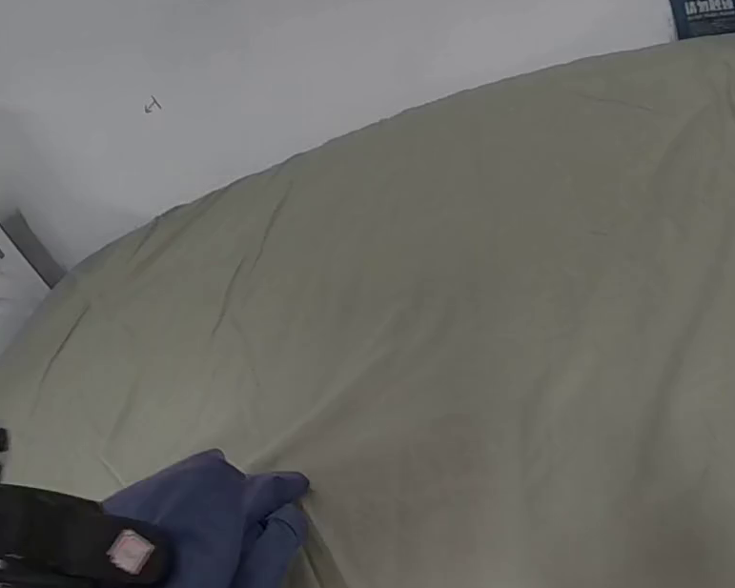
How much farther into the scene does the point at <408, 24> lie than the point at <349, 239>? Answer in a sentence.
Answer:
The extra depth of the point at <408, 24> over the point at <349, 239> is 450 millimeters.
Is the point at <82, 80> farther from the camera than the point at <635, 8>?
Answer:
yes
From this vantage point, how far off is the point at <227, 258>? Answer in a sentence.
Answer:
The image puts the point at <227, 258> at a depth of 802 millimeters.
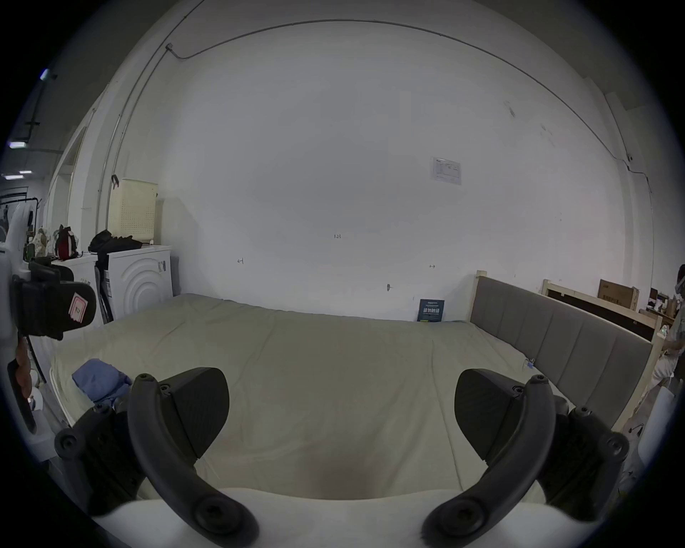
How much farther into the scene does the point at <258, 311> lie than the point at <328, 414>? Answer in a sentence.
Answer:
The extra depth of the point at <258, 311> over the point at <328, 414> is 638 millimeters.
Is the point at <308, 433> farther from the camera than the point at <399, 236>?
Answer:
no
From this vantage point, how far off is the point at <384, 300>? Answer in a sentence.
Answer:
The image puts the point at <384, 300> at a depth of 1238 millimeters.
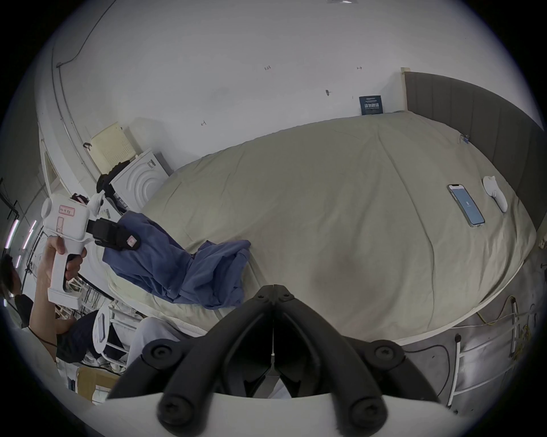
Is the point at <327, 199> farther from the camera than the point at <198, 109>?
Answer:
no
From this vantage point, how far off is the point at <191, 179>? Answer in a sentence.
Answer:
The image puts the point at <191, 179> at a depth of 873 millimeters.
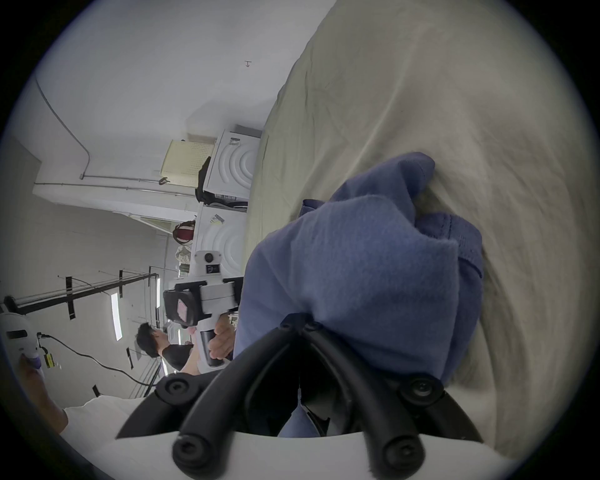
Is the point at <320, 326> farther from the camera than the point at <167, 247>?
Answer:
no
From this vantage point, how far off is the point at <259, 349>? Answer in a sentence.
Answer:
The image puts the point at <259, 349> at a depth of 67 millimeters.
